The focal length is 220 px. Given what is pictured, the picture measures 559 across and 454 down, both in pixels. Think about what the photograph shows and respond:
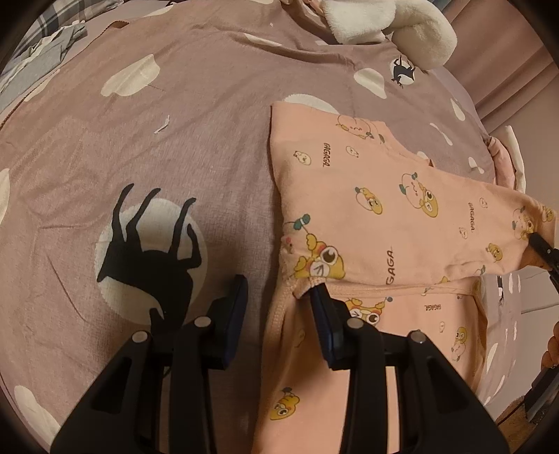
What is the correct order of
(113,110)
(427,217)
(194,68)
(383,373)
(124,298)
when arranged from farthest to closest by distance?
1. (427,217)
2. (194,68)
3. (113,110)
4. (124,298)
5. (383,373)

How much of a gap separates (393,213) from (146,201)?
176mm

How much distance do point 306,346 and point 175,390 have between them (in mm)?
81

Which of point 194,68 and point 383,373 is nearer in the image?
point 383,373

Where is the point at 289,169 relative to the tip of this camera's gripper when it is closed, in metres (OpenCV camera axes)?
(0.006, -0.072, 0.003)

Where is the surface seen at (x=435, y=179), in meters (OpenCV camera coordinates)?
(0.210, -0.066, 0.228)

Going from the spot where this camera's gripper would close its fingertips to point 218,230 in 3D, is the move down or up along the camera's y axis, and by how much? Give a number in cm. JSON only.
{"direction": "up", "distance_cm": 3.4}

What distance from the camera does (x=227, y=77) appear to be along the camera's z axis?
0.164 meters

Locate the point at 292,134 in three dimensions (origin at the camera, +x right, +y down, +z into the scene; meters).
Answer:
(0.010, -0.072, 0.153)

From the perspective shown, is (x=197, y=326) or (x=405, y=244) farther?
(x=405, y=244)

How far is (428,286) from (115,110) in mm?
305

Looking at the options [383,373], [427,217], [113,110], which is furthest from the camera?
[427,217]

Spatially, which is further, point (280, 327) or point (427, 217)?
point (427, 217)

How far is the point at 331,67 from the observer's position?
245 mm

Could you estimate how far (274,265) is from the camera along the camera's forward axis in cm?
12.3

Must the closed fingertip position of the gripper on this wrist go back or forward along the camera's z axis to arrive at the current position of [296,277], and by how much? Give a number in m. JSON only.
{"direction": "back", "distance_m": 0.021}

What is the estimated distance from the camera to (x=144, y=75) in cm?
13.1

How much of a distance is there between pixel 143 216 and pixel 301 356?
0.118 m

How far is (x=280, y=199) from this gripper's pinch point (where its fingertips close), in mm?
54

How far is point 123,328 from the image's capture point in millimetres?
80

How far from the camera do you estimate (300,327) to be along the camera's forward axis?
10.8 centimetres

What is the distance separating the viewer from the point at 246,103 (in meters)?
0.158

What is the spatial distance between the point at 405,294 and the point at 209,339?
14.9 centimetres

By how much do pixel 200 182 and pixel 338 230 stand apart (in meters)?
0.088

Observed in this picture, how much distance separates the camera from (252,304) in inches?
4.36

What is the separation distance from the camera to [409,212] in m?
0.171

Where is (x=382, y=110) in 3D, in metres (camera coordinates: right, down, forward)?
(0.146, -0.169, 0.248)
